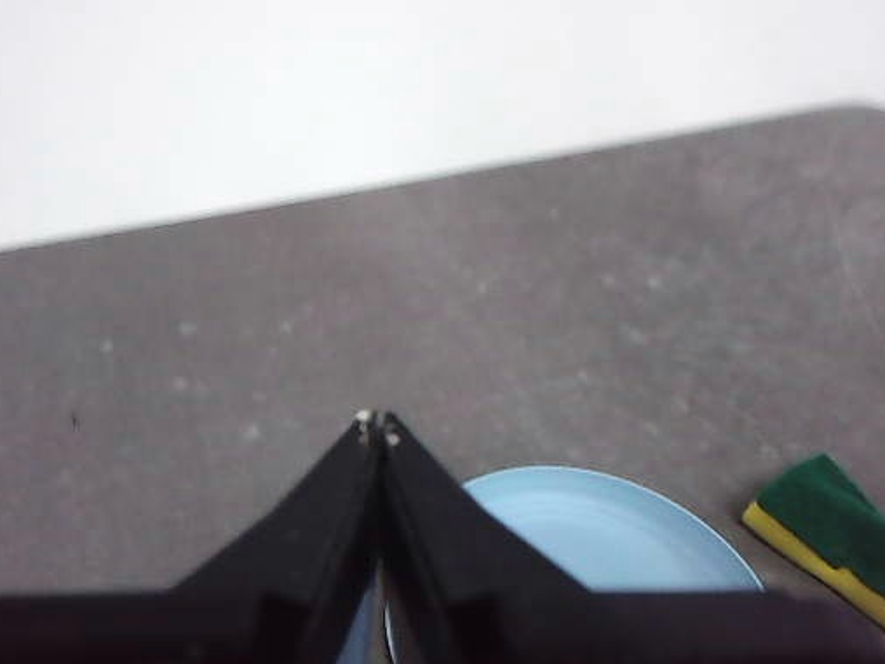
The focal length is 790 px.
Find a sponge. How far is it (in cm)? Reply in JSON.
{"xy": [810, 513], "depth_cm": 45.4}
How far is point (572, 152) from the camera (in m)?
0.951
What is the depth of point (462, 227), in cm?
80.3
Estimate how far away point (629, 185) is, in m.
0.876
